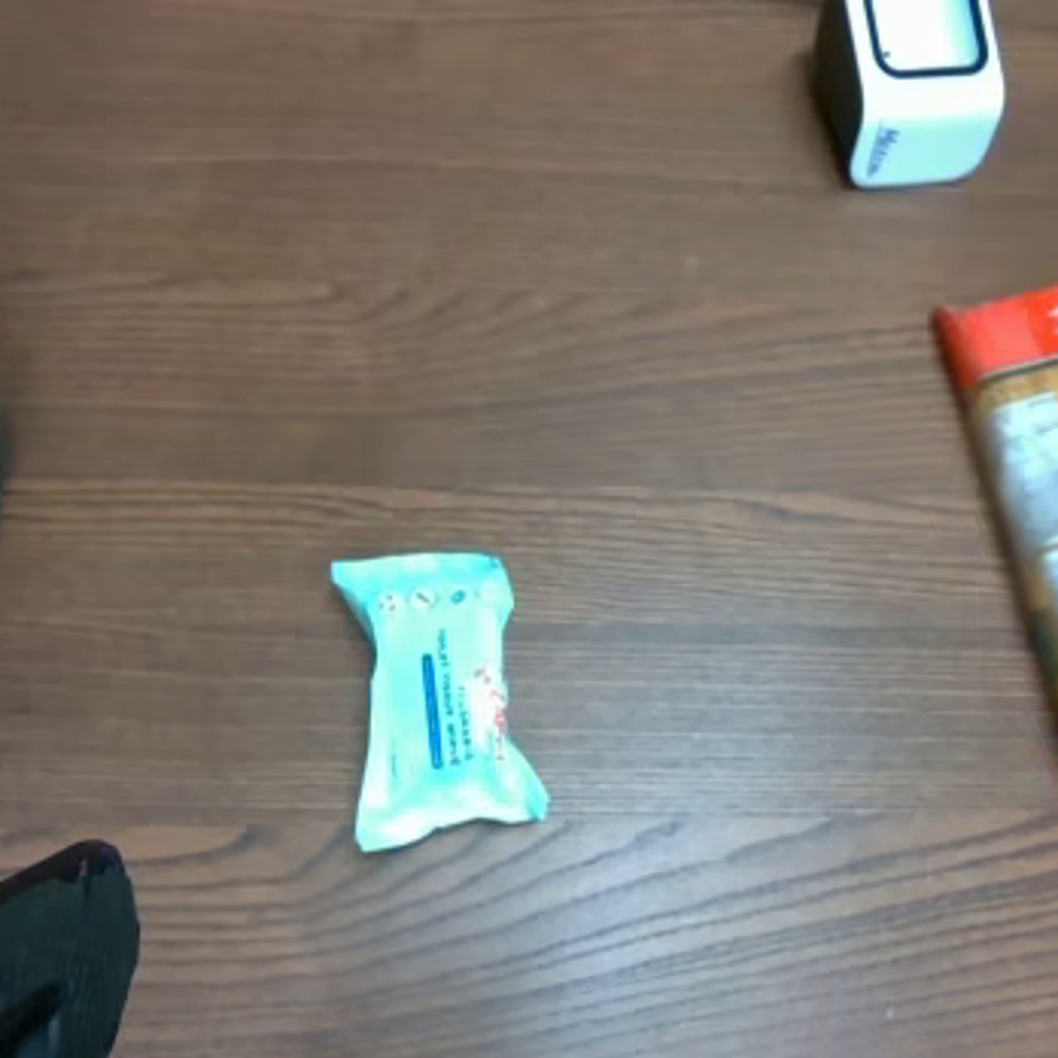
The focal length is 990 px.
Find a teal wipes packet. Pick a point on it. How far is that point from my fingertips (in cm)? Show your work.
Where the fingertips would meet: pixel (628, 899), depth ≈ 9.5 cm
Teal wipes packet: pixel (448, 776), depth ≈ 39.8 cm
Ahead = object depth - fingertip depth = 39.8 - 9.5 = 30.3 cm
Right of the fingertips ≈ -7.6 cm
Down from the fingertips ≈ 5.8 cm
Distance = sqrt(ahead^2 + right^2 + down^2) = sqrt(30.3^2 + (-7.6)^2 + 5.8^2) = 31.8 cm
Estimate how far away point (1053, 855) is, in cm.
45.0
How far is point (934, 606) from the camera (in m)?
0.493
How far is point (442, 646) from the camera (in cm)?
42.0
